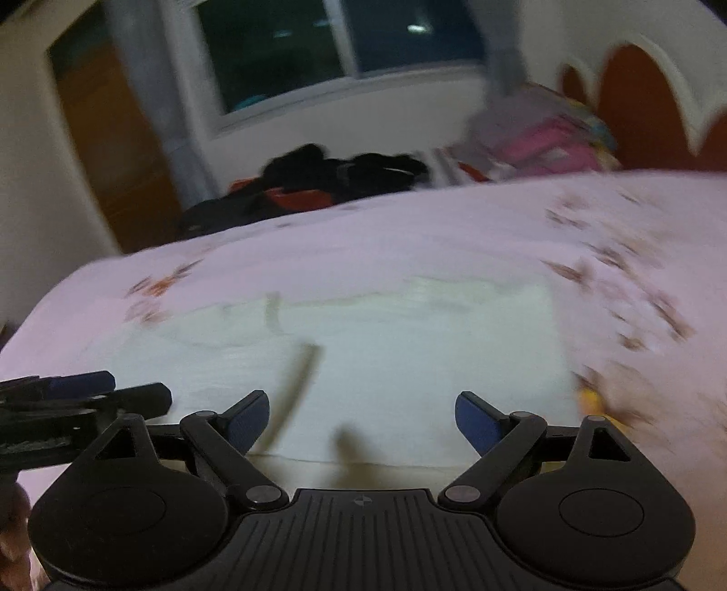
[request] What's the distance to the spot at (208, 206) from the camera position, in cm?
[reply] approximately 113.9 centimetres
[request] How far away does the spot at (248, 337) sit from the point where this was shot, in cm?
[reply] approximately 30.4 centimetres
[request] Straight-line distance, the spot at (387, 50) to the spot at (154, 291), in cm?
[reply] approximately 174.8 centimetres
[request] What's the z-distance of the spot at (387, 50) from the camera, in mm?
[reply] approximately 1408 millimetres
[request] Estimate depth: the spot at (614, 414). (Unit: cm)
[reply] approximately 17.1 centimetres
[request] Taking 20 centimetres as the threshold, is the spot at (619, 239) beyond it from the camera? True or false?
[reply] true
